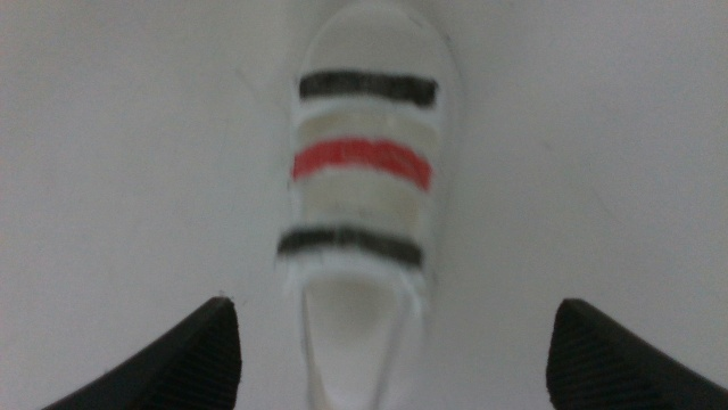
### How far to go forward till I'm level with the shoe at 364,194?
55 millimetres

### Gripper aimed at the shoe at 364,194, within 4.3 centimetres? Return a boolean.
true

